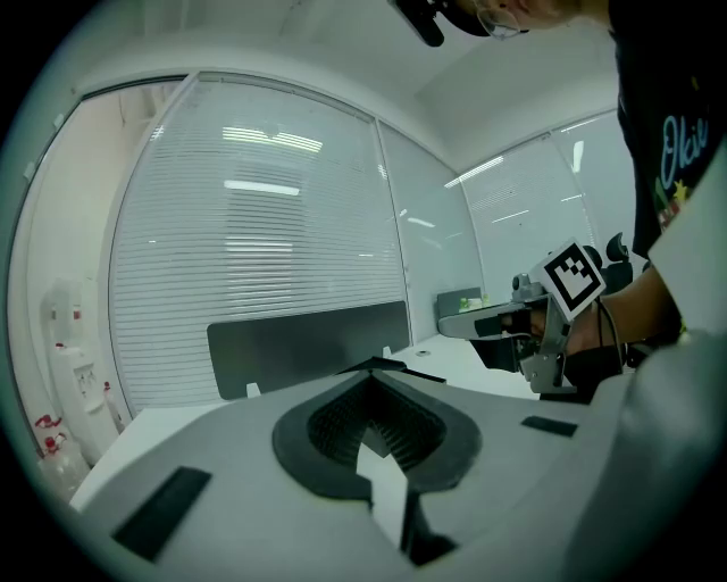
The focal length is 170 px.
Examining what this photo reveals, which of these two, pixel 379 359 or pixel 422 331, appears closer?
pixel 379 359

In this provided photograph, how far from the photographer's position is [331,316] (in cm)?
61.3

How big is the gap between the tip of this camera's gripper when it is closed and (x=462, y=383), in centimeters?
48.5

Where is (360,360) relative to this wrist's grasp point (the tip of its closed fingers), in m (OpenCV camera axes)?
(-0.032, 0.252, 0.553)

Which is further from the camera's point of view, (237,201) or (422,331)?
(422,331)

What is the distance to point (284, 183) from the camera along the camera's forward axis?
606mm

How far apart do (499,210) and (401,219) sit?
1335 mm

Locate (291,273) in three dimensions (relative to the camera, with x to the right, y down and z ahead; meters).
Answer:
(-0.274, -0.046, 0.594)

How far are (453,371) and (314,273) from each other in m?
0.623

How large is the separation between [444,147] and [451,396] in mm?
2501

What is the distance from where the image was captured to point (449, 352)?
692 millimetres

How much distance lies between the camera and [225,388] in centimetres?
38.0

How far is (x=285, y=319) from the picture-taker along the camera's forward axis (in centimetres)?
51.9

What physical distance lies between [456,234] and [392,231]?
2.669ft

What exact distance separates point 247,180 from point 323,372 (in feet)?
2.571

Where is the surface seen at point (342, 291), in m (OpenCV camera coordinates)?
(-0.100, 0.023, 0.703)

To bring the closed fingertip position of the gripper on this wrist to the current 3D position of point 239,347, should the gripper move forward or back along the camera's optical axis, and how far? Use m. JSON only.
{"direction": "forward", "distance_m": 0.316}

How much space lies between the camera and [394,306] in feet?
2.637

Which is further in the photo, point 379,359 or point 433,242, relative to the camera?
point 433,242

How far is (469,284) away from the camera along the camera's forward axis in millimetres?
1417

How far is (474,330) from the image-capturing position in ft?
0.564

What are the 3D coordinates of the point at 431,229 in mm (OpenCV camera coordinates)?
(460, -407, 1146)

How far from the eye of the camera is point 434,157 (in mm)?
1454

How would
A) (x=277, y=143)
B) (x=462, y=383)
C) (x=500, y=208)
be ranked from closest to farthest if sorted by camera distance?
(x=462, y=383)
(x=277, y=143)
(x=500, y=208)

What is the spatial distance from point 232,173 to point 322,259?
0.504m

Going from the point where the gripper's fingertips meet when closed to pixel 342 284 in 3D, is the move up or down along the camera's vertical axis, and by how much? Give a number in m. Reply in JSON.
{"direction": "up", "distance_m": 0.058}

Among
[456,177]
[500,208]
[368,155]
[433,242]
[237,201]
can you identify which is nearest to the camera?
[237,201]
